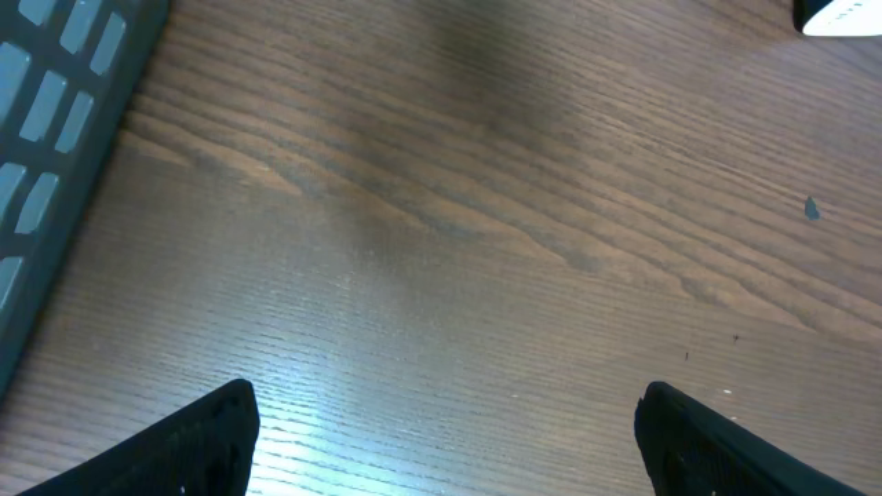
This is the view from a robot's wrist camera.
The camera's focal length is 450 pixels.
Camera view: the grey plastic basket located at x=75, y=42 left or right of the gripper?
left

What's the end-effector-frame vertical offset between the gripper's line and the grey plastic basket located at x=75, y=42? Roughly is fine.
7 centimeters up

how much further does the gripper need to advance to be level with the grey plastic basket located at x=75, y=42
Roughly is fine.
~11 centimeters

